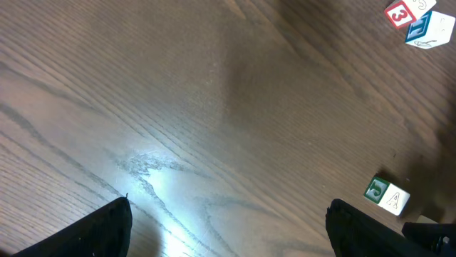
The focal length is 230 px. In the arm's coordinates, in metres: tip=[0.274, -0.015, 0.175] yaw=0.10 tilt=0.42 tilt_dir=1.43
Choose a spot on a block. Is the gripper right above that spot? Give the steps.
Block: at (388, 196)
Spot straight below the gripper: (212, 148)
Offset right in the image ≈ 0.205 m
Offset up in the image ≈ -0.053 m
Image right, in the arm's axes = (cos(yaw), sin(yaw)) = (cos(0.10), sin(0.10)) = (0.995, 0.100)
Image up, in the arm's axes = (-sin(yaw), cos(yaw)) = (-0.100, 0.995)
Move = offset right × image right + offset up × image up = 0.205 × (0.995, 0.100) + (-0.053) × (-0.100, 0.995) = (0.209, -0.032) m
Goal = tip + move = (0.274, -0.015) + (0.209, -0.032) = (0.483, -0.047) m
Distance to move = √(0.209² + (-0.032)²) = 0.211 m
Lined up (within 0.02 m)? 0.211 ≥ 0.02, so no
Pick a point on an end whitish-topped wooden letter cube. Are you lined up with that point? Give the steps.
End whitish-topped wooden letter cube: at (406, 11)
Spot straight below the gripper: (212, 148)
Offset right in the image ≈ 0.218 m
Offset up in the image ≈ 0.161 m
Image right, in the arm's axes = (cos(yaw), sin(yaw)) = (cos(0.10), sin(0.10)) = (0.995, 0.100)
Image up, in the arm's axes = (-sin(yaw), cos(yaw)) = (-0.100, 0.995)
Move = offset right × image right + offset up × image up = 0.218 × (0.995, 0.100) + 0.161 × (-0.100, 0.995) = (0.201, 0.182) m
Goal = tip + move = (0.274, -0.015) + (0.201, 0.182) = (0.475, 0.167) m
Distance to move = √(0.201² + 0.182²) = 0.271 m
Lined up (within 0.02 m)? 0.271 ≥ 0.02, so no
